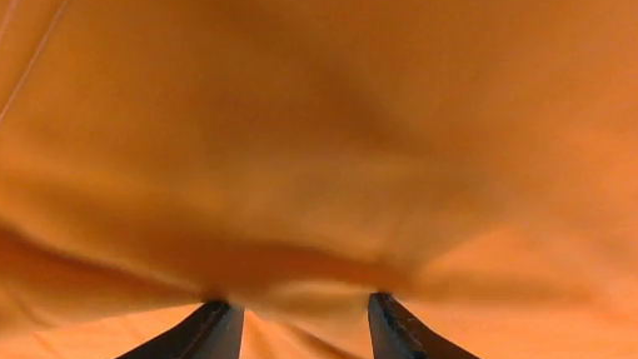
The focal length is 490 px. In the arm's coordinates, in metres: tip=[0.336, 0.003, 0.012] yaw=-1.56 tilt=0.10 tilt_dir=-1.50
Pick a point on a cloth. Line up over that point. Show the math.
Cloth: at (288, 125)
Spot straight below the gripper: (304, 299)
Error right in the image: about -0.003 m
Error up in the image: about 0.065 m
Image right, in the arm's axes = (cos(yaw), sin(yaw)) = (cos(-1.56), sin(-1.56)) = (0.011, -1.000)
Image up, in the arm's axes = (-sin(yaw), cos(yaw)) = (1.000, 0.011)
Move = error right * image right + error up * image up = -0.003 * (0.011, -1.000) + 0.065 * (1.000, 0.011) = (0.065, 0.004) m
Target = tip + move = (0.336, 0.003) + (0.065, 0.004) = (0.401, 0.007) m
Length of the move = sqrt(0.065^2 + 0.004^2) = 0.065 m
Lined up before moving (within 0.02 m)? 0.065 >= 0.02, so no
